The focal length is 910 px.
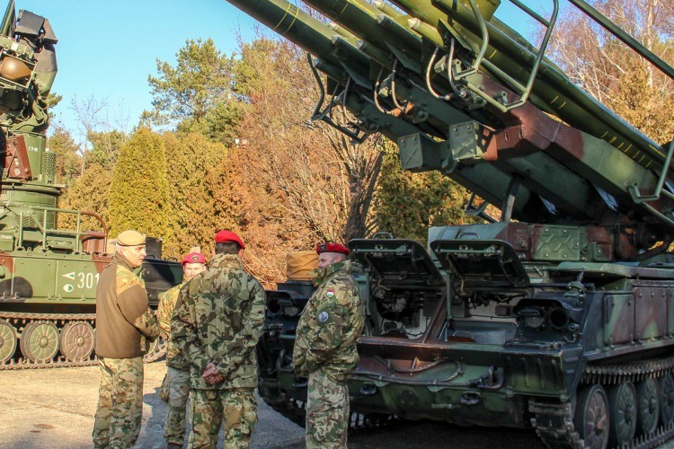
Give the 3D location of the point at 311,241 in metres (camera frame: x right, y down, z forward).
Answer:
(-0.40, 0.25, 14.07)

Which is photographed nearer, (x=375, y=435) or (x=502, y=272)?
(x=502, y=272)

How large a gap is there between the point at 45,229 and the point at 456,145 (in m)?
6.20

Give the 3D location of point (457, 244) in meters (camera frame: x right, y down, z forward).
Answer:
(0.82, 0.13, 6.33)

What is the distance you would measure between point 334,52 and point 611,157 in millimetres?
2642

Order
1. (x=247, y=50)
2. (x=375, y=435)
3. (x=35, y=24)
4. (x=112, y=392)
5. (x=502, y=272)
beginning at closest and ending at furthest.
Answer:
(x=112, y=392), (x=502, y=272), (x=375, y=435), (x=35, y=24), (x=247, y=50)

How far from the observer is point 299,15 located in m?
8.02

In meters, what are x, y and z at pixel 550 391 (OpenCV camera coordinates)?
(1.30, 1.02, 5.77)

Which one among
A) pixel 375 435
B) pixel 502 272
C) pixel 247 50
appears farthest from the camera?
pixel 247 50

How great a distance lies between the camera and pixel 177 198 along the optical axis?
64.5 ft

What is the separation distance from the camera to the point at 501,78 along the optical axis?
7.44 metres

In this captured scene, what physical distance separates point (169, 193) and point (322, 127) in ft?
25.0

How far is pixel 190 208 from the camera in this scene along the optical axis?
734 inches

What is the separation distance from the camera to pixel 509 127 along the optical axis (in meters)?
7.57

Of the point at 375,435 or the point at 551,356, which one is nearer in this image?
the point at 551,356

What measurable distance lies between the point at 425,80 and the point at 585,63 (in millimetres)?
23241

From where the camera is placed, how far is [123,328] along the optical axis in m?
5.40

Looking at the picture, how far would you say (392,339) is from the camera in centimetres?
659

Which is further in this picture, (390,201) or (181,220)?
(181,220)

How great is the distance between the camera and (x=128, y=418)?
541cm

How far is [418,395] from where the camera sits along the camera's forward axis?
20.1ft

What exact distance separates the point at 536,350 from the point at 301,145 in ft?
26.9

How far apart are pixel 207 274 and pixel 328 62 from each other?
3993 millimetres
